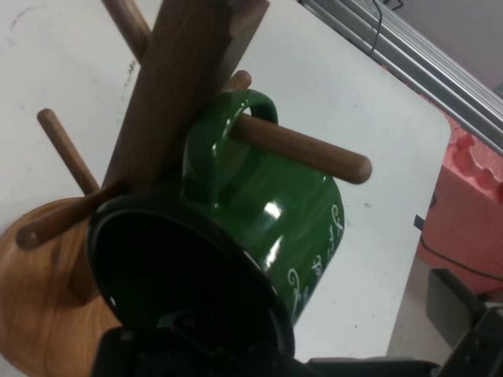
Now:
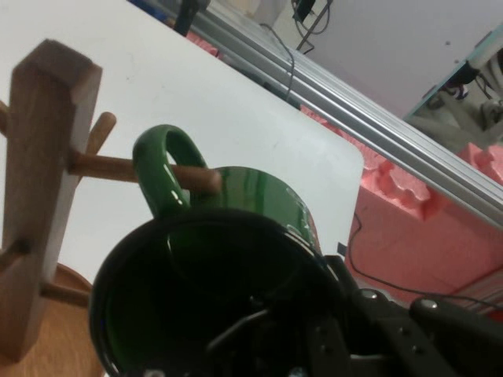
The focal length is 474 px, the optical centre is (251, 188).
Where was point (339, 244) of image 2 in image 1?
[417, 217]
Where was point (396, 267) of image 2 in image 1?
[460, 249]
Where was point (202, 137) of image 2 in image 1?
[281, 91]
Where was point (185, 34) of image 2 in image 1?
out of view
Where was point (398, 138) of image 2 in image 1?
[487, 111]
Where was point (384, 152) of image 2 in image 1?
[467, 124]
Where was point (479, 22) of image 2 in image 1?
out of view
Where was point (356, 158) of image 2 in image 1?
[444, 130]
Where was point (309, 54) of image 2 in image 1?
[398, 11]
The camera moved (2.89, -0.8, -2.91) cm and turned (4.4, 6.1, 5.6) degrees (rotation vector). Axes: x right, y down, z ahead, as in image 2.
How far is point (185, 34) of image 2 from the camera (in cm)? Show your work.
Match in image 1: out of view, so can't triangulate
Depth by eye ~ 81.9 cm
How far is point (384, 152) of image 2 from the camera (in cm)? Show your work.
Match in image 1: (467, 124)
Lens distortion: small
With the camera's turn undone = (467, 124) rotated by (-4.4, -6.1, -5.6) degrees = (402, 145)
Disparity in x = 402 - 384 = 18 px
Pixels from centre = 402 - 251 = 151 px
Depth = (focal length * move right - pixels from centre * move ahead) / disparity = (474 * 2.89 - 151 * (-2.91)) / 18 = (1369.86 - (-439.41)) / 18 = 1809.27 / 18 = 100.5 cm
